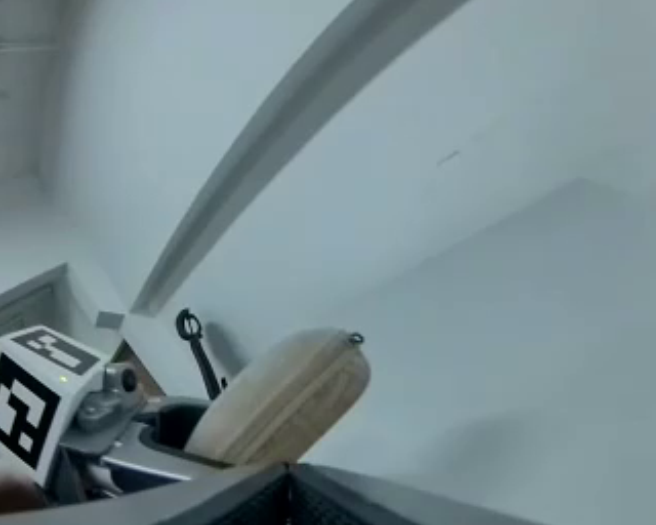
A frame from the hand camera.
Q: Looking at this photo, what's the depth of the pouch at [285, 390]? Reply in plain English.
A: Close to 158 mm.
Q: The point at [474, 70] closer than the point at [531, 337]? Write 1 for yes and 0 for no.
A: 0
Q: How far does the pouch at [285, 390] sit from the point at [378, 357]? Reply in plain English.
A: roughly 424 mm
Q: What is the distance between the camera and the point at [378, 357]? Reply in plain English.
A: 552 mm.
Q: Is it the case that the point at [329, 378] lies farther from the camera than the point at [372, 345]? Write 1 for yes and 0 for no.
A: 0
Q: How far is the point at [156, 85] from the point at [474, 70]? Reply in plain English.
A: I'd say 1151 mm.
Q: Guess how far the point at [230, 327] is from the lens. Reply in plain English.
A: Depth: 1631 mm.
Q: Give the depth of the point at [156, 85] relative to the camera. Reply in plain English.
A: Somewhere near 1096 mm.
